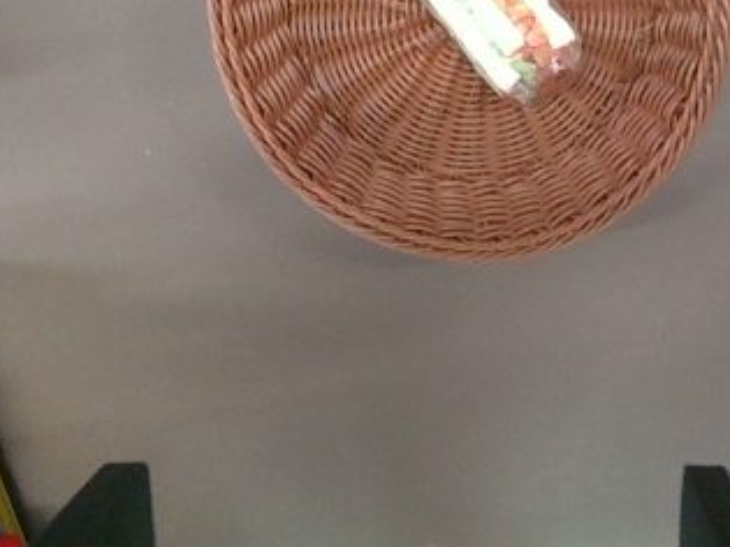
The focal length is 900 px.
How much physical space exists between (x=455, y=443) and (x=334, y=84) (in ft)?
0.905

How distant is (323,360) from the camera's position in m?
0.650

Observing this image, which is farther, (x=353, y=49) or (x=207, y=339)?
(x=207, y=339)

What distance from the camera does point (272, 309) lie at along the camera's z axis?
63.9 cm

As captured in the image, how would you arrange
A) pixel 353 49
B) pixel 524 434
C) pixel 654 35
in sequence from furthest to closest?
pixel 524 434, pixel 353 49, pixel 654 35

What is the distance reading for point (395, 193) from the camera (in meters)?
0.559

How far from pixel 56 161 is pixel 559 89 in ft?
1.087

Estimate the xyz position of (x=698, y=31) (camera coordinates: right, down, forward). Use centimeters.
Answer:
(18.7, -13.6, 47.6)

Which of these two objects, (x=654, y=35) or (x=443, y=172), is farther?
(x=443, y=172)

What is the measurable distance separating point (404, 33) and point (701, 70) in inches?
6.91

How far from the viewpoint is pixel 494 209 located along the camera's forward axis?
21.77 inches

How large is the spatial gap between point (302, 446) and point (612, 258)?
10.44 inches

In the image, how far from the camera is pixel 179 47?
57.3 cm

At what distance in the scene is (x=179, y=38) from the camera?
1.875ft

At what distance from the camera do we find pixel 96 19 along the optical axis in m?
0.575

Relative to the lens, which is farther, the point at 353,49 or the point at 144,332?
the point at 144,332

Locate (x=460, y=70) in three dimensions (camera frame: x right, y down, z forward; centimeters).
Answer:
(5.8, -12.4, 53.7)

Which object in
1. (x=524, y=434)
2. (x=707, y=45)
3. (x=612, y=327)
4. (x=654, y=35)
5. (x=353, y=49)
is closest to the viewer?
(x=707, y=45)

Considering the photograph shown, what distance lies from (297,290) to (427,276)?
0.090m

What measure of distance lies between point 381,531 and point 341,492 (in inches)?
1.77

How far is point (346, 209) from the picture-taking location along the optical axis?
1.780 feet

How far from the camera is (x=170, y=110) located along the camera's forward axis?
23.27 inches

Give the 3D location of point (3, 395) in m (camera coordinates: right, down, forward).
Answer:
(-0.256, 0.085, 0.697)
